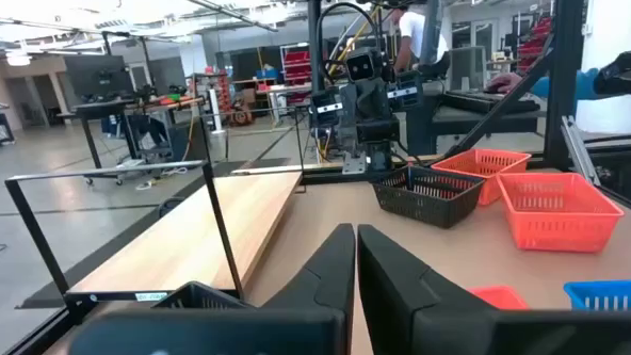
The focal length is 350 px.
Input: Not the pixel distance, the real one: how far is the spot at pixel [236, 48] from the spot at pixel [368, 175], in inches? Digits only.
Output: 135.2
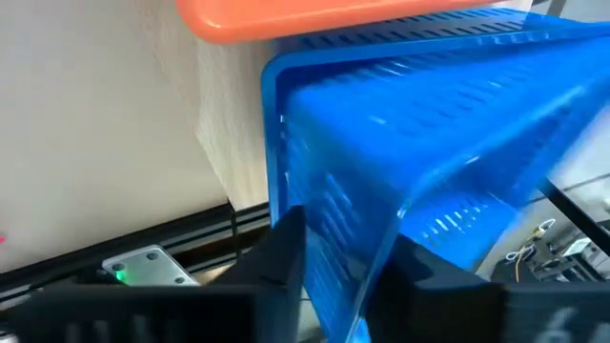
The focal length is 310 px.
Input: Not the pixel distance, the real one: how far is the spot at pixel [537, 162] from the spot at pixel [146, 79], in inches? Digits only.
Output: 10.3
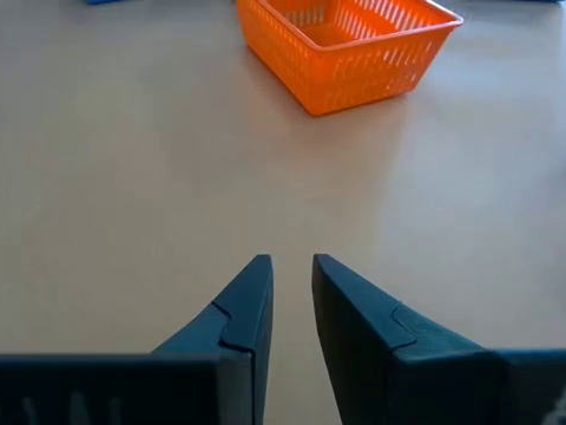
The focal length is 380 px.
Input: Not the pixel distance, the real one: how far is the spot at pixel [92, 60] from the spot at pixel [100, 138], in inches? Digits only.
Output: 4.3
